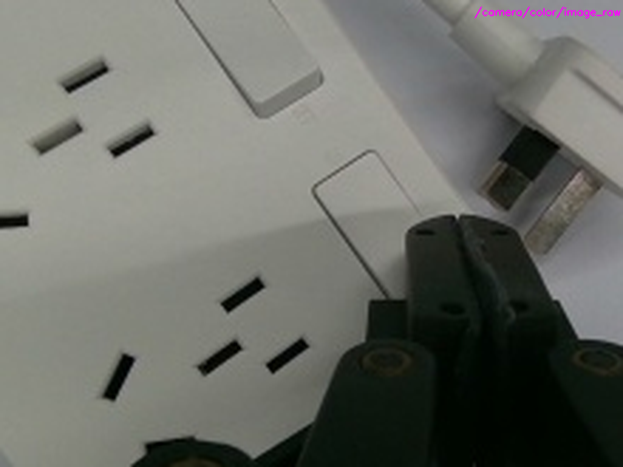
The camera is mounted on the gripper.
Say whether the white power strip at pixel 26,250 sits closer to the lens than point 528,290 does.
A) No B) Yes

A

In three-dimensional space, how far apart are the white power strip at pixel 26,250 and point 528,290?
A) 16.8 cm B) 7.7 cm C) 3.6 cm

B

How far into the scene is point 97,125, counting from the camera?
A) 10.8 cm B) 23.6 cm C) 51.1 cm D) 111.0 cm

A

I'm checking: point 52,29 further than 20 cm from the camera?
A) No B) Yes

A

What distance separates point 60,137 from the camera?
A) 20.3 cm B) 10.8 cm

B

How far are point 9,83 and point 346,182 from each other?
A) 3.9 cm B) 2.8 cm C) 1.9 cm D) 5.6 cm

D

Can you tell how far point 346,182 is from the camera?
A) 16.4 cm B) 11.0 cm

B

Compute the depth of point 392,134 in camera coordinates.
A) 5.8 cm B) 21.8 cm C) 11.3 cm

C

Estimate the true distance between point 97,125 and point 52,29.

1.7 cm

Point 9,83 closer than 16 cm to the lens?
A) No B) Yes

B

